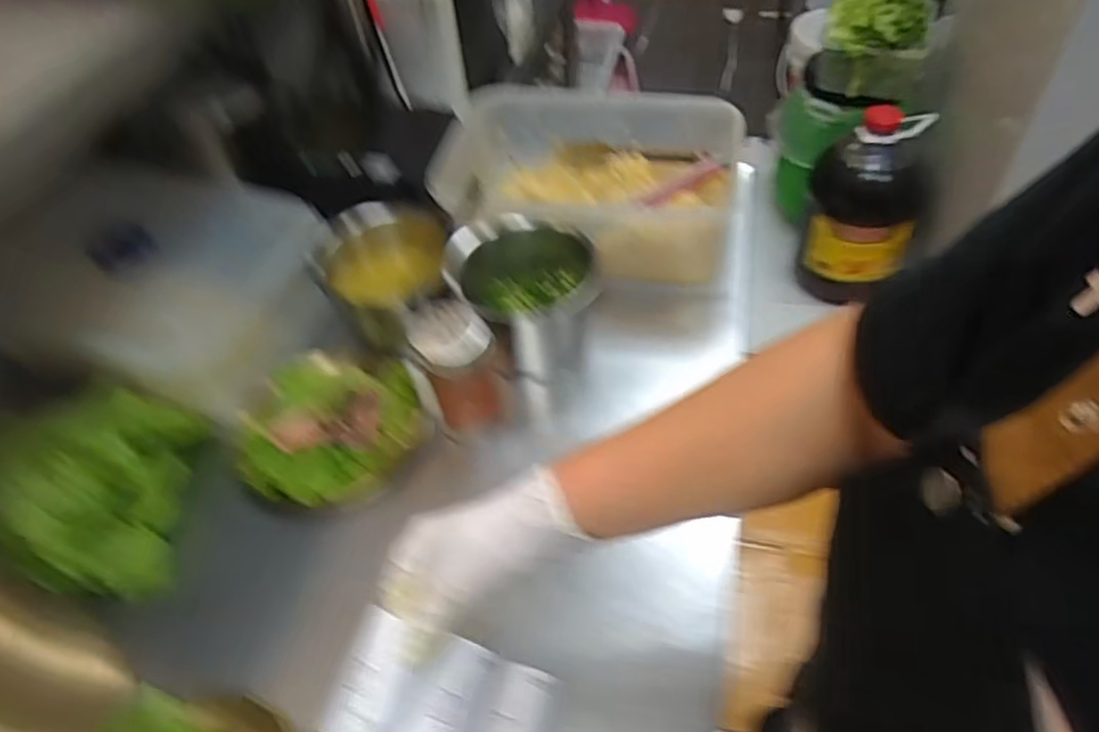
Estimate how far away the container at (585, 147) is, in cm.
78.8
